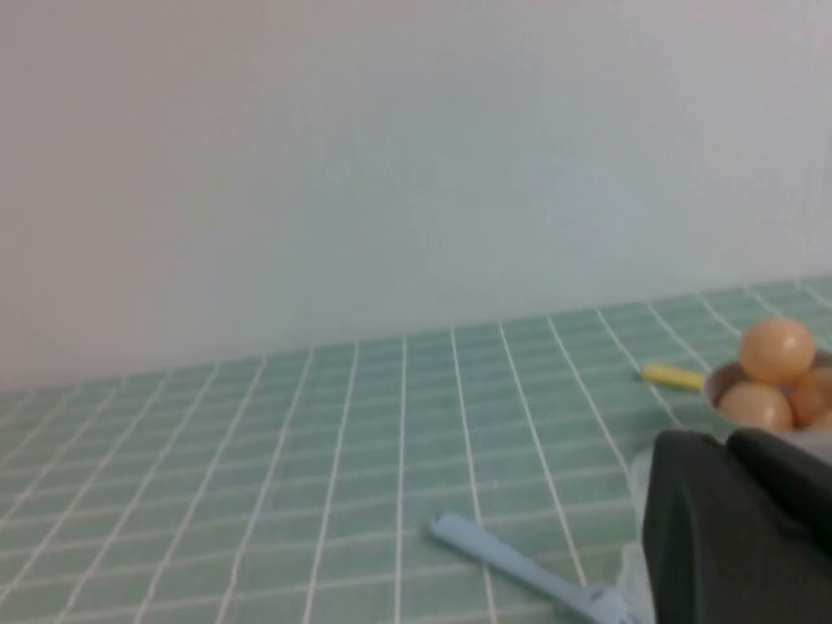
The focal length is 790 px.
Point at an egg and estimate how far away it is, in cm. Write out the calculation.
Position in the image: (778, 347)
Endpoints: (776, 317), (776, 384)
Size in the image = 384 - 317 = 67 px
Actual size ≈ 4.3 cm
Distance = focal length × actual size / size in the image = 790 × 4.3 / 67 = 50.7 cm
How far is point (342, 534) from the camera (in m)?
0.478
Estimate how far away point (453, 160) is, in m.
0.733
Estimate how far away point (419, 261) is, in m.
0.772
